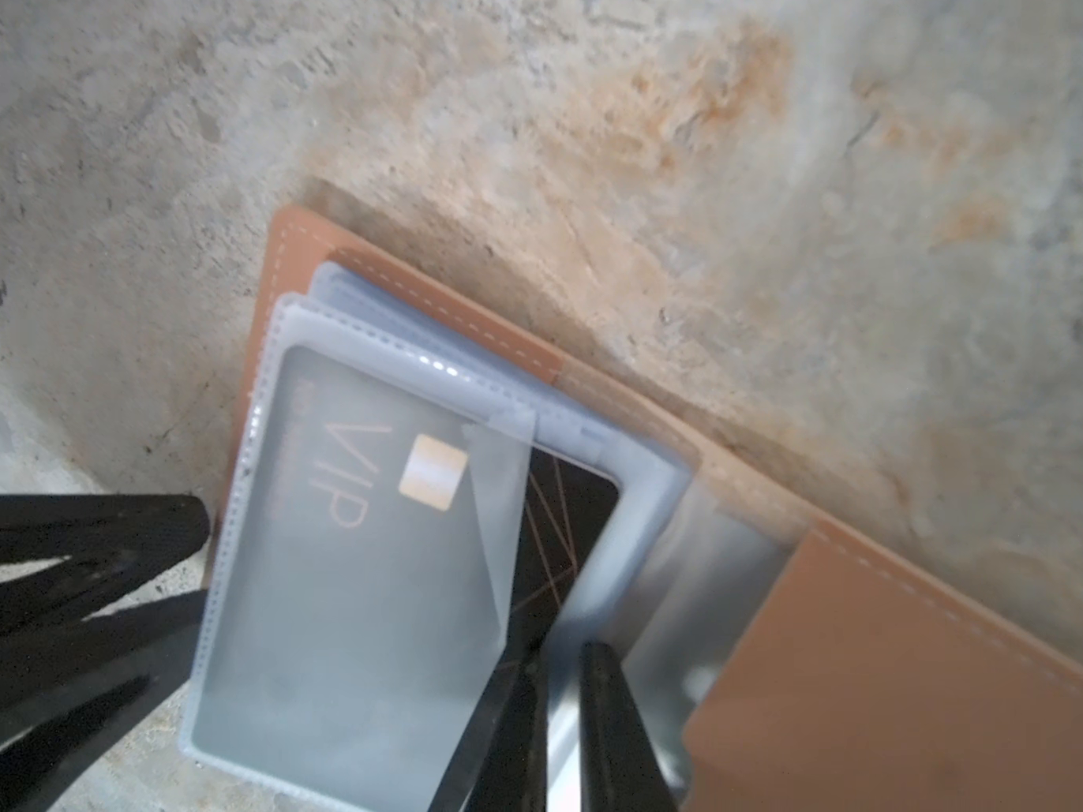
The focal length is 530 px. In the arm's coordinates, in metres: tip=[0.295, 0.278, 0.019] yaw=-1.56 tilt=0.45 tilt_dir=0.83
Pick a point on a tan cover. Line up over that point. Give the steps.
Tan cover: at (883, 698)
Going straight down, the gripper lands at: (584, 643)
Error right in the image ~ 0.050 m
Error up in the image ~ 0.004 m
Image right, in the arm's axes = (cos(yaw), sin(yaw)) = (cos(-1.56), sin(-1.56)) = (0.011, -1.000)
Image up, in the arm's axes = (-sin(yaw), cos(yaw)) = (1.000, 0.011)
Move = error right * image right + error up * image up = 0.050 * (0.011, -1.000) + 0.004 * (1.000, 0.011) = (0.005, -0.050) m
Target = tip + move = (0.295, 0.278) + (0.005, -0.050) = (0.300, 0.228) m
Distance to move = sqrt(0.005**2 + (-0.050)**2) = 0.050 m
Lined up to begin with (within 0.02 m)? 0.050 >= 0.02, so no
